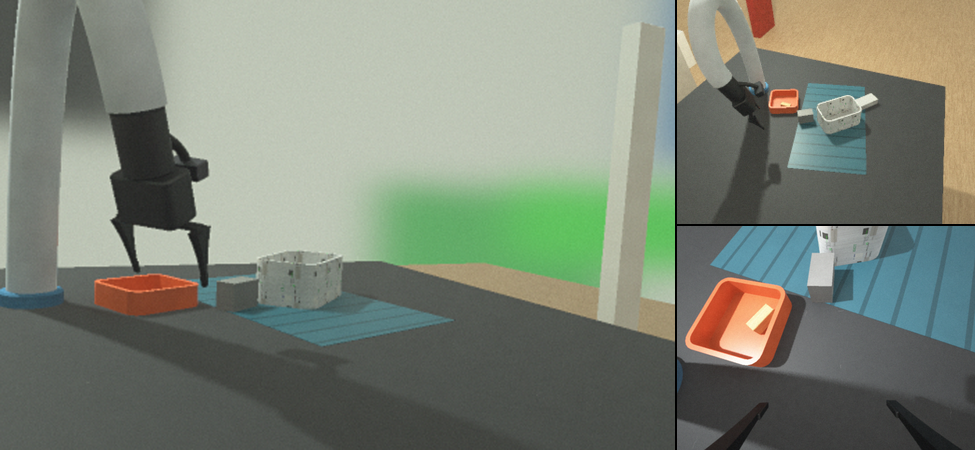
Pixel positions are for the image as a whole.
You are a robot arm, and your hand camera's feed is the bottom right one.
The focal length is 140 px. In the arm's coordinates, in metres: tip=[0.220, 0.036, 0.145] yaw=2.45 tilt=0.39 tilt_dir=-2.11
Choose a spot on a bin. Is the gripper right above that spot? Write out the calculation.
Bin: at (851, 233)
Where the gripper would land: (829, 395)
Error right in the image ~ 0.045 m
Error up in the image ~ 0.220 m
Image right, in the arm's axes = (cos(yaw), sin(yaw)) = (cos(2.45), sin(2.45)) = (-0.770, 0.638)
Image up, in the arm's axes = (-sin(yaw), cos(yaw)) = (-0.638, -0.770)
Move = error right * image right + error up * image up = 0.045 * (-0.770, 0.638) + 0.220 * (-0.638, -0.770) = (-0.175, -0.141) m
New position = tip + move = (0.220, 0.036) + (-0.175, -0.141) = (0.045, -0.105) m
Distance to move = sqrt((-0.175)**2 + (-0.141)**2) = 0.225 m
Lined up (within 0.02 m)? 0.225 >= 0.02, so no
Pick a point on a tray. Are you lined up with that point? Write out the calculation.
Tray: at (732, 318)
Where the gripper would land: (829, 395)
Error right in the image ~ -0.163 m
Error up in the image ~ 0.122 m
Image right, in the arm's axes = (cos(yaw), sin(yaw)) = (cos(2.45), sin(2.45)) = (-0.770, 0.638)
Image up, in the arm's axes = (-sin(yaw), cos(yaw)) = (-0.638, -0.770)
Move = error right * image right + error up * image up = -0.163 * (-0.770, 0.638) + 0.122 * (-0.638, -0.770) = (0.048, -0.198) m
New position = tip + move = (0.220, 0.036) + (0.048, -0.198) = (0.268, -0.162) m
Distance to move = sqrt(0.048**2 + (-0.198)**2) = 0.204 m
Lined up (within 0.02 m)? 0.204 >= 0.02, so no
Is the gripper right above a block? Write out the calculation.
Block: at (761, 319)
Where the gripper would land: (829, 395)
Error right in the image ~ -0.097 m
Error up in the image ~ 0.106 m
Image right, in the arm's axes = (cos(yaw), sin(yaw)) = (cos(2.45), sin(2.45)) = (-0.770, 0.638)
Image up, in the arm's axes = (-sin(yaw), cos(yaw)) = (-0.638, -0.770)
Move = error right * image right + error up * image up = -0.097 * (-0.770, 0.638) + 0.106 * (-0.638, -0.770) = (0.007, -0.144) m
New position = tip + move = (0.220, 0.036) + (0.007, -0.144) = (0.227, -0.108) m
Distance to move = sqrt(0.007**2 + (-0.144)**2) = 0.144 m
Lined up (within 0.02 m)? 0.144 >= 0.02, so no
